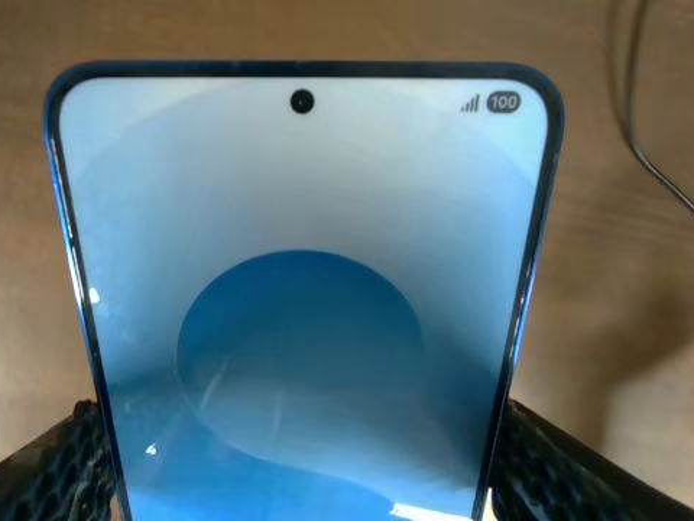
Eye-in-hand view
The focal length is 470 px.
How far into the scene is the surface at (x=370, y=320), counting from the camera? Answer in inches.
3.2 in
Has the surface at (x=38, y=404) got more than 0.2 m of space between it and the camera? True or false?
true
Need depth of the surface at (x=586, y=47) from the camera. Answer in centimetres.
36.1 cm
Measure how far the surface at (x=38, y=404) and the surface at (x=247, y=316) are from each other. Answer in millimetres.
340 mm
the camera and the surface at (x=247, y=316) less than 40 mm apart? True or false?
false
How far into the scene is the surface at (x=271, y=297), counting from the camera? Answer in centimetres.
7.7 cm
